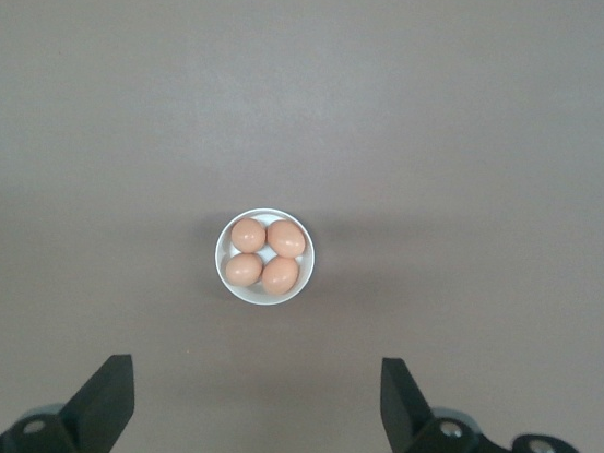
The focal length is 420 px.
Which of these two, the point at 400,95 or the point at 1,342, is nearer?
the point at 400,95

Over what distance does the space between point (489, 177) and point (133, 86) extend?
46.7 cm

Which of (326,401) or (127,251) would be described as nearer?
(127,251)

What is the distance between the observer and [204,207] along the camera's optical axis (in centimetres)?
54.3

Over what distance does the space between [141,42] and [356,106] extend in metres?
0.278

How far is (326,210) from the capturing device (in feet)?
1.801

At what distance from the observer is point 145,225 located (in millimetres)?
545

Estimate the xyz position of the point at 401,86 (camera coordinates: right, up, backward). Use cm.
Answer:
(12.4, 17.5, -52.6)

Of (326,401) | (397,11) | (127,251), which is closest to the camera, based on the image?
(397,11)

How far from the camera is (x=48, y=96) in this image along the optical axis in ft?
1.684

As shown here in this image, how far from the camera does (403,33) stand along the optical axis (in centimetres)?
51.5

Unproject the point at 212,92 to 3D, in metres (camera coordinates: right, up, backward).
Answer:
(-0.112, 0.168, -0.519)

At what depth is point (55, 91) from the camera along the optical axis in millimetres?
512

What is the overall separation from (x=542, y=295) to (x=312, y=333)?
31.3 cm

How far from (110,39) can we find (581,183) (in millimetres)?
626

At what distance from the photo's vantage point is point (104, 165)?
0.530 meters

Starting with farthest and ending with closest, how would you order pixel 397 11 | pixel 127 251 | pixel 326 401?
1. pixel 326 401
2. pixel 127 251
3. pixel 397 11

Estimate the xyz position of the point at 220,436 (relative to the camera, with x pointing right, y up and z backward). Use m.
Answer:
(-0.116, -0.296, -0.598)

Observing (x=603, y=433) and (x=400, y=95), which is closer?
(x=400, y=95)

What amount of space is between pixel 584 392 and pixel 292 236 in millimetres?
473

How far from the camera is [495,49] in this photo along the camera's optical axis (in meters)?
0.521

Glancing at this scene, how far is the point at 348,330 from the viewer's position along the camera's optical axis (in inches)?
22.75

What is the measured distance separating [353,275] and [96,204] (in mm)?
348
